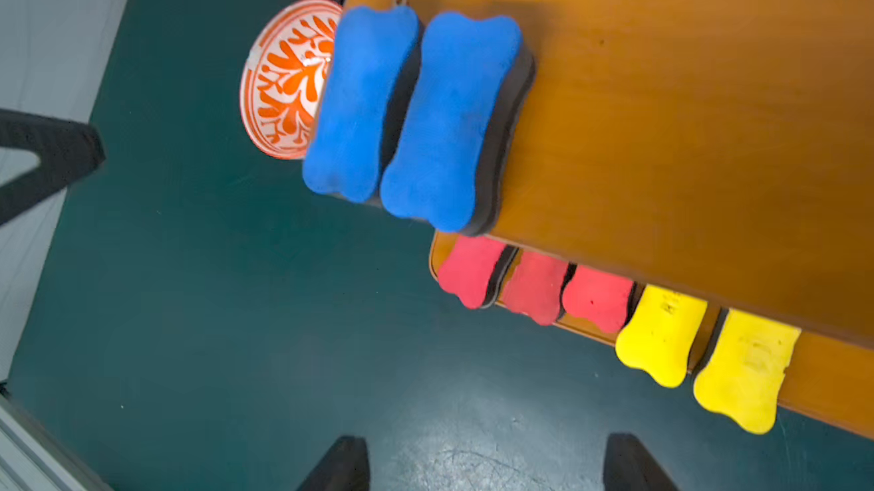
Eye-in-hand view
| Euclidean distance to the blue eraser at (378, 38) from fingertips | 5.7 inches. |
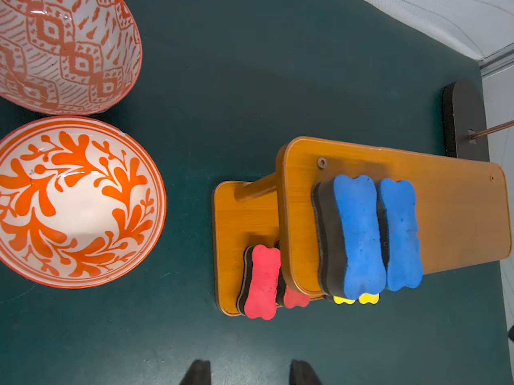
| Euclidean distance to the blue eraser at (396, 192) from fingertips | 5.9 inches. |
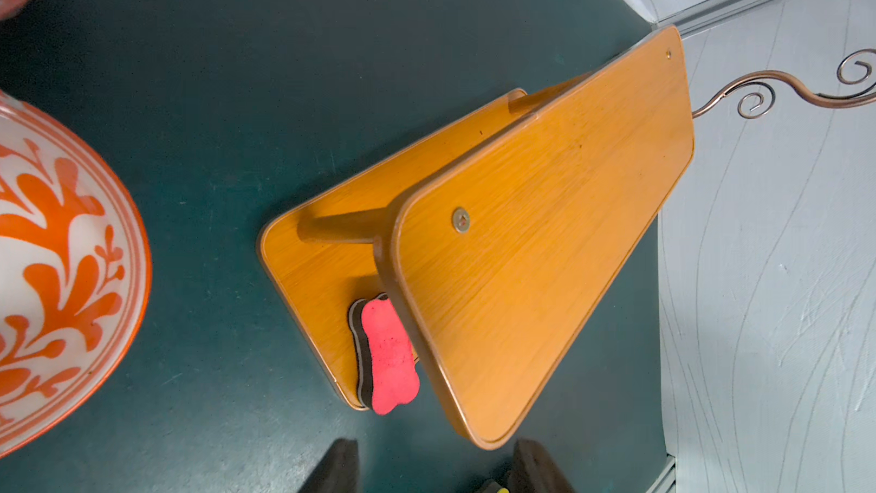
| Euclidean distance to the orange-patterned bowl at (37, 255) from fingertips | 6.9 inches. |
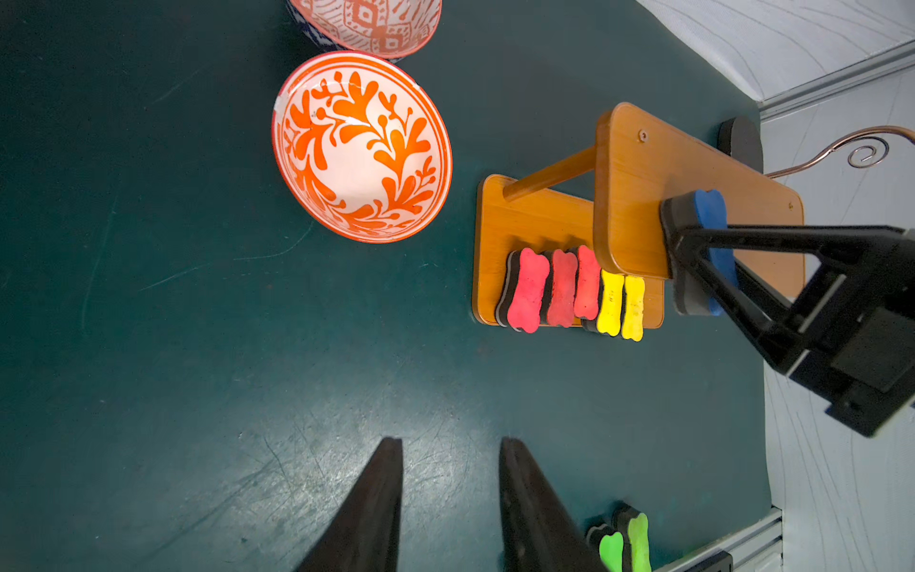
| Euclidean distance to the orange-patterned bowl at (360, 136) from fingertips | 8.7 inches. |
